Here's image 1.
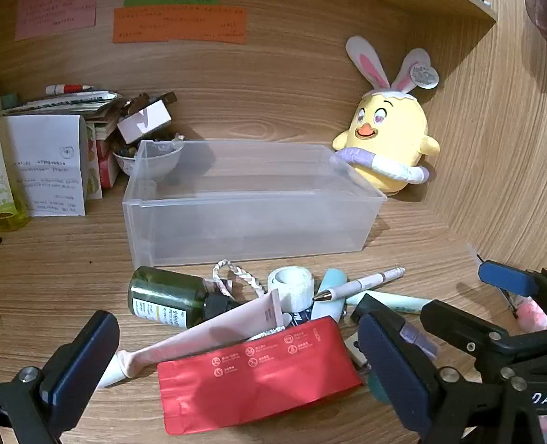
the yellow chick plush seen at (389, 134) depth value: 0.41 m
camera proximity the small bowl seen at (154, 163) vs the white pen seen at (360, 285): The white pen
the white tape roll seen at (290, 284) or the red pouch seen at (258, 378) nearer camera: The red pouch
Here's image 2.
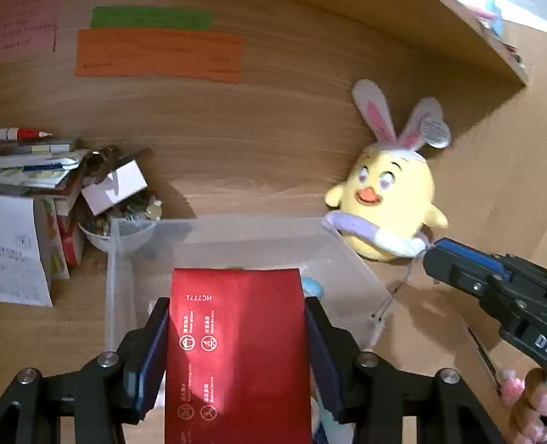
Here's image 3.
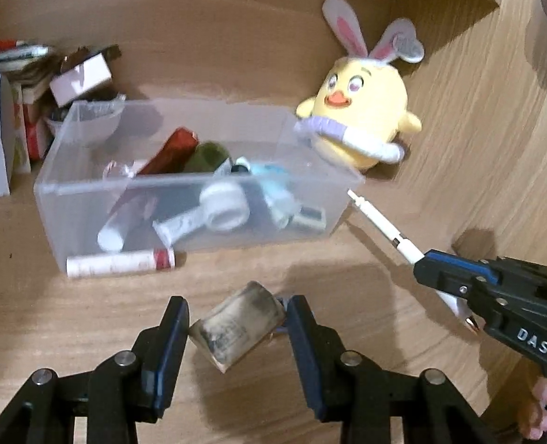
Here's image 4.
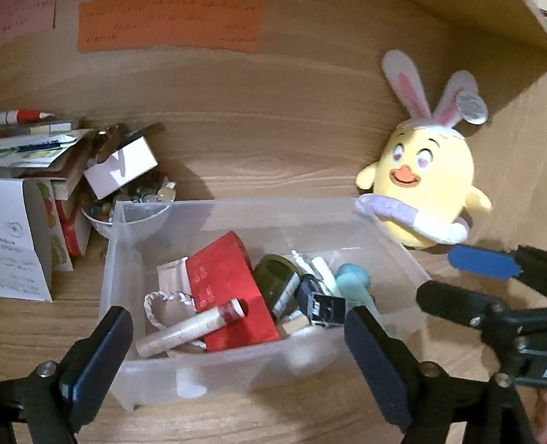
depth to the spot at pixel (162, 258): 0.28 m
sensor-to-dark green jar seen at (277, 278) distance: 0.24 m
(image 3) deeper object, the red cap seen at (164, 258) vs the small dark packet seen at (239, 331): The red cap
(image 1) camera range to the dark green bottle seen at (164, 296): 0.19 m
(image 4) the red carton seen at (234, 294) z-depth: 0.22 m
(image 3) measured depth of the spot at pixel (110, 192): 0.16 m
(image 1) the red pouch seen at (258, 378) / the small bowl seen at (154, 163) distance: 0.30 m
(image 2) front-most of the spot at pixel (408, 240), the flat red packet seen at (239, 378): The flat red packet seen at (239, 378)
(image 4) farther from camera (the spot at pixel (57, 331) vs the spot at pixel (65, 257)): The spot at pixel (65, 257)
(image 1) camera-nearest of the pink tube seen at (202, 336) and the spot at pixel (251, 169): The pink tube seen at (202, 336)
